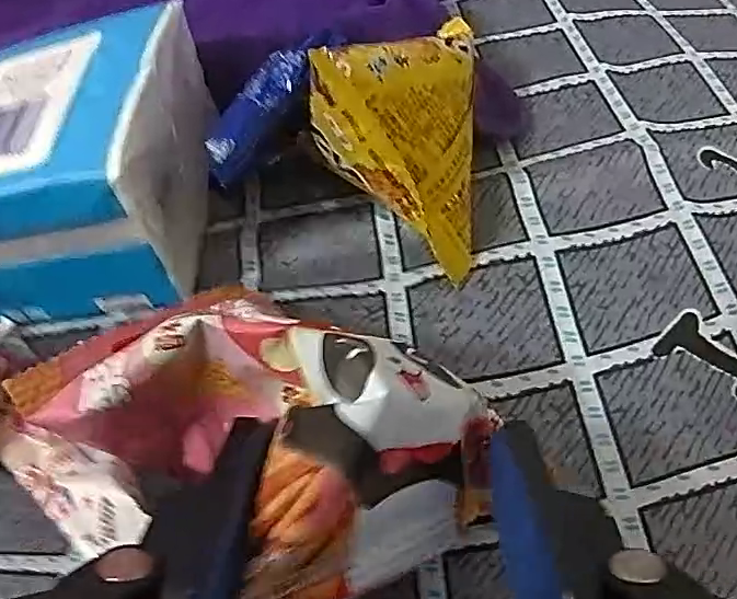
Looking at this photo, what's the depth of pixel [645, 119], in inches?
8.1
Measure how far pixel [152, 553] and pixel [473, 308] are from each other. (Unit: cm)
11.5
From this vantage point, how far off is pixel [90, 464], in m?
0.122
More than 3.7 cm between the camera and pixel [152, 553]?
Yes
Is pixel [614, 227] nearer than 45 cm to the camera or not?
Yes
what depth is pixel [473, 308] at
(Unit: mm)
176
